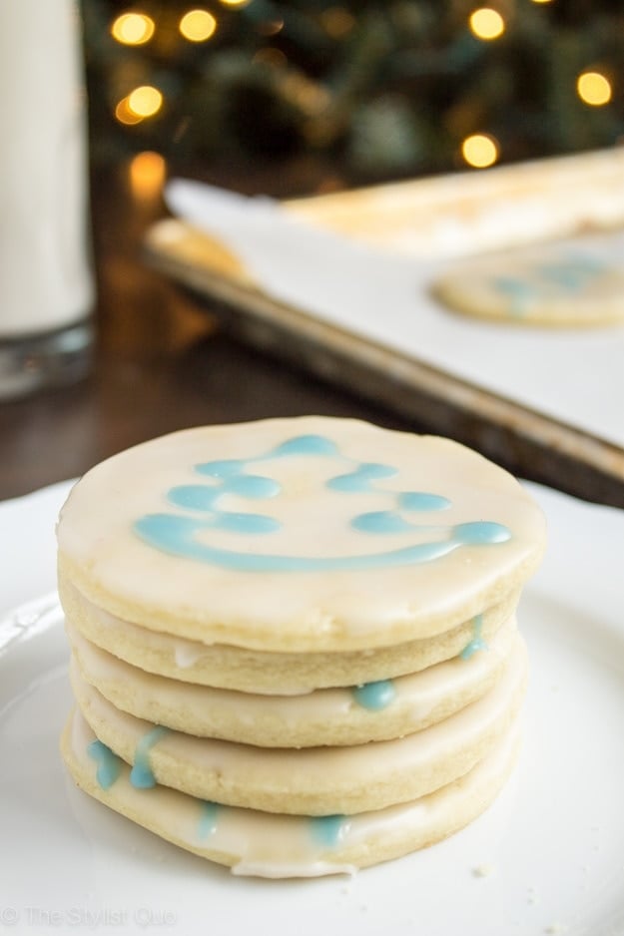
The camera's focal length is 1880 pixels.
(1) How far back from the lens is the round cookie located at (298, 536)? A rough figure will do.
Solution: Roughly 29cm
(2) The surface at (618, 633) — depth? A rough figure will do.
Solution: Roughly 33cm
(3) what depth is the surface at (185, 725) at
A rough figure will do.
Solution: Roughly 28cm
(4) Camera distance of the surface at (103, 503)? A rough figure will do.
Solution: Roughly 30cm
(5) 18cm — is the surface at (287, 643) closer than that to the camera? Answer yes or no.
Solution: No
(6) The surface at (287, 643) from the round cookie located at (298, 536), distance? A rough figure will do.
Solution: Roughly 3cm
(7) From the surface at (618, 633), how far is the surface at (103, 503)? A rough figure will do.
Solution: Roughly 10cm
